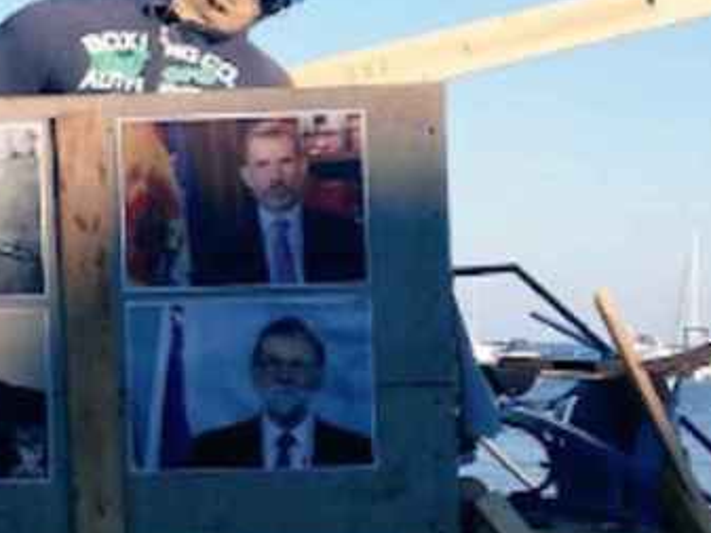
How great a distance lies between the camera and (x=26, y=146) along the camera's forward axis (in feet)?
13.0

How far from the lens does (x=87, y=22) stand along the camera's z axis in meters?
4.82

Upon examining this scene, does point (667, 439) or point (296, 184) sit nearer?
point (296, 184)

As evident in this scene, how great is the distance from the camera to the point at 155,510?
4037 mm

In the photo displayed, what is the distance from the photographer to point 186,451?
158 inches

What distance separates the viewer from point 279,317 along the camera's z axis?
3.94 metres

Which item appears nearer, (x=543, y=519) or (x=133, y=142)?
(x=133, y=142)

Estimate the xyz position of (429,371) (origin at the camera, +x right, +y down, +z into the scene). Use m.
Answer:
(0.13, 0.19, 3.98)

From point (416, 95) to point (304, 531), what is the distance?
82 cm

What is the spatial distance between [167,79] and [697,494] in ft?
5.37

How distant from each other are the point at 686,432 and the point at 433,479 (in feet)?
7.83

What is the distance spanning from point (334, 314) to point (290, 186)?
245mm

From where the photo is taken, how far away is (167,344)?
3973mm

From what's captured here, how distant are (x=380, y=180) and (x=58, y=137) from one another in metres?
0.59

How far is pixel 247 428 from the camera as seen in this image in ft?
13.2

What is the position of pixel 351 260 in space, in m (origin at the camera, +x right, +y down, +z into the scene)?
(-0.01, -0.01, 3.95)

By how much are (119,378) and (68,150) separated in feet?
1.39

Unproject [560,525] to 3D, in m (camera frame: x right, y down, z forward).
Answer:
(0.52, 0.66, 5.61)

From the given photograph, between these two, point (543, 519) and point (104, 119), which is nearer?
point (104, 119)

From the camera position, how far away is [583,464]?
5947 mm

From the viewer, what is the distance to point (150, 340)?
3.98 meters
